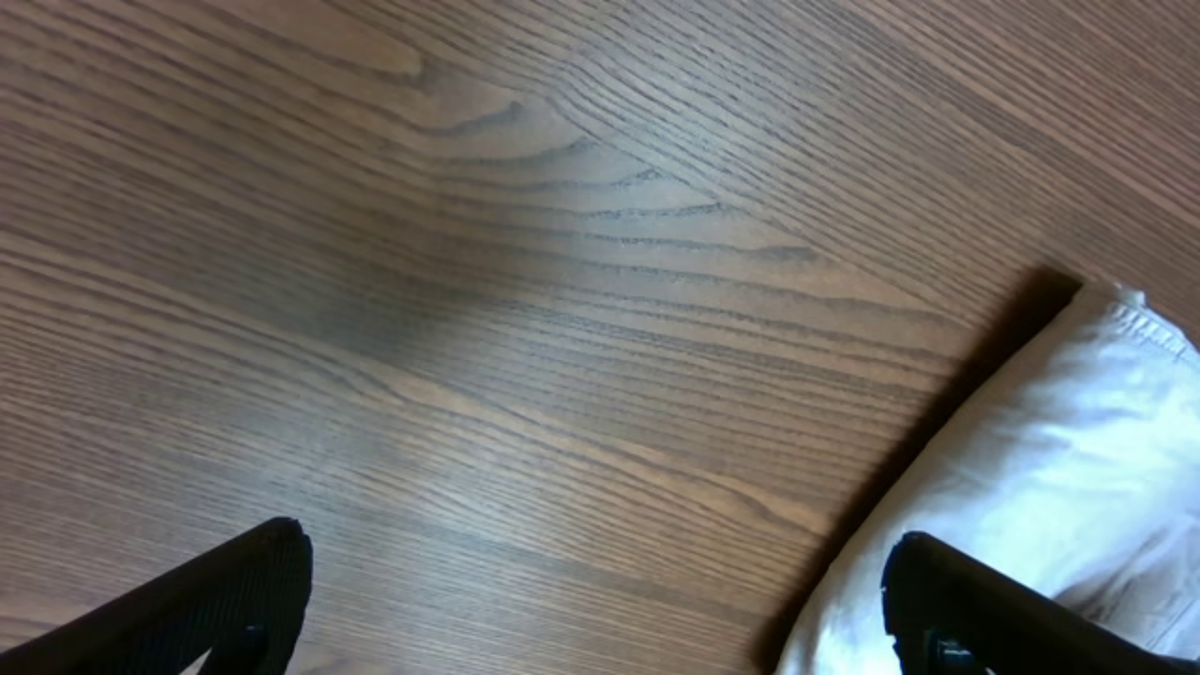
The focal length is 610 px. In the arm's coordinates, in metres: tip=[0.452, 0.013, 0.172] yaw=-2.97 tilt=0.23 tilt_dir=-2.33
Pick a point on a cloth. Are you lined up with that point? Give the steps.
Cloth: at (1052, 484)
Going straight down, the gripper lands at: (524, 287)
Gap right in the image ~ 0.255 m
Gap up in the image ~ -0.100 m
Image right, in the arm's axes = (cos(yaw), sin(yaw)) = (cos(-2.97), sin(-2.97)) = (-0.985, -0.171)
Image up, in the arm's axes = (-sin(yaw), cos(yaw)) = (0.171, -0.985)
Move = gap right * image right + gap up * image up = 0.255 * (-0.985, -0.171) + (-0.100) * (0.171, -0.985) = (-0.268, 0.055) m
Goal = tip + move = (0.452, 0.013) + (-0.268, 0.055) = (0.184, 0.068) m
Length of the move = sqrt((-0.268)**2 + 0.055**2) = 0.274 m
Lined up (within 0.02 m)? 0.274 >= 0.02, so no
